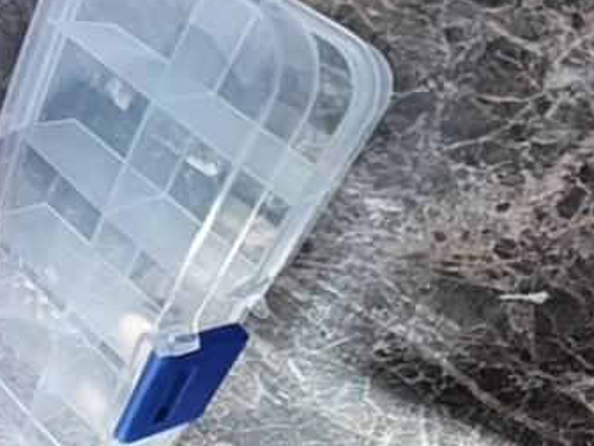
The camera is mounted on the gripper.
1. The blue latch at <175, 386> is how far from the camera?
The depth is 96 mm.
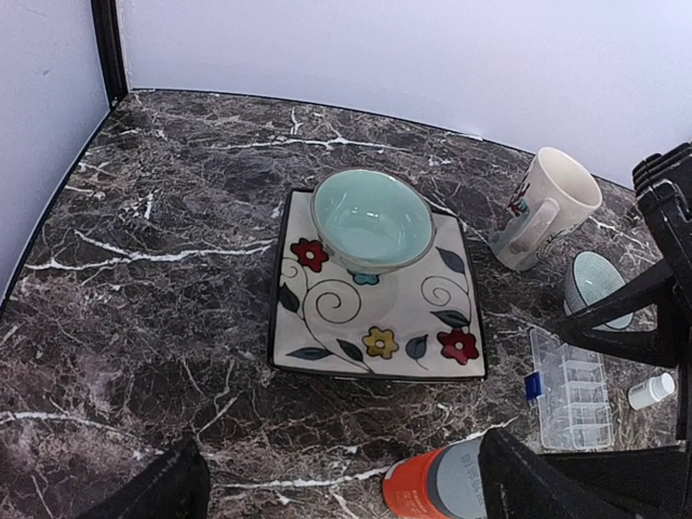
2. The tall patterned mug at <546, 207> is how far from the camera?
The depth is 322 mm.
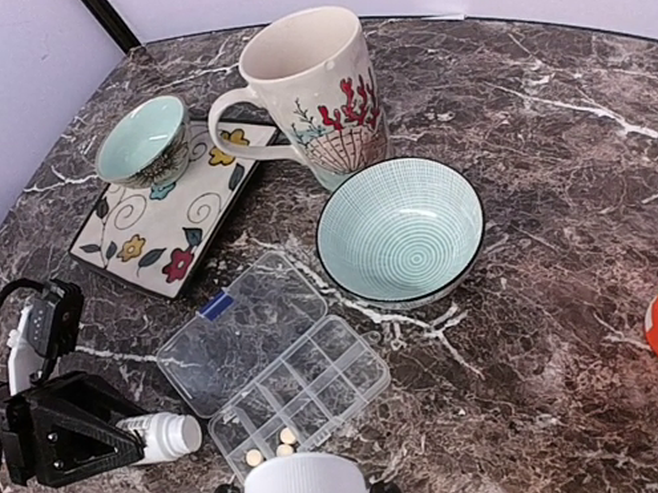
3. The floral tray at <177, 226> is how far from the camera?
The depth is 438 mm.
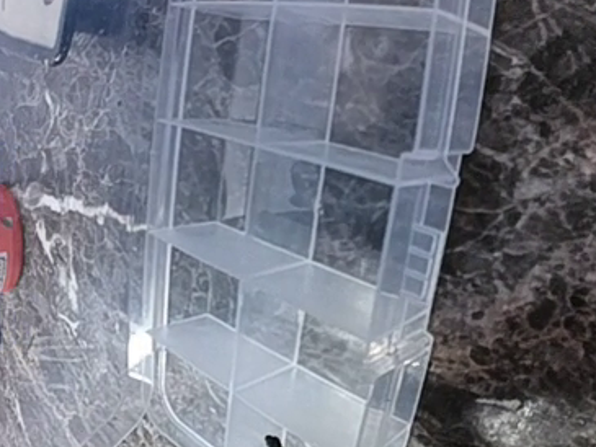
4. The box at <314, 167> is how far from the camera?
The depth is 109 mm.
